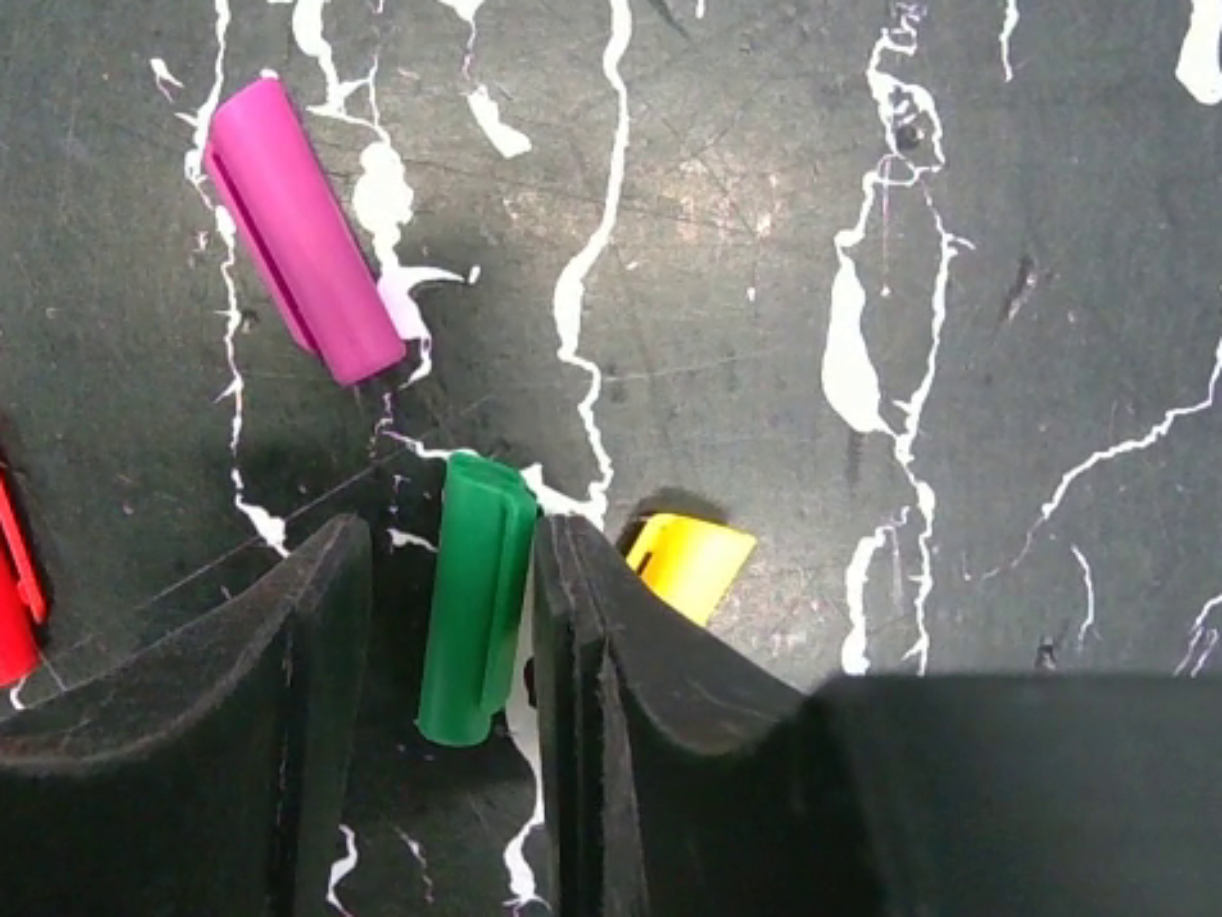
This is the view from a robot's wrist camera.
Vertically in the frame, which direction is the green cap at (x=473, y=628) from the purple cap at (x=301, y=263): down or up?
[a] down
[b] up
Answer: [a] down
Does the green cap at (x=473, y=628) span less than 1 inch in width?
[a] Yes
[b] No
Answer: [a] Yes
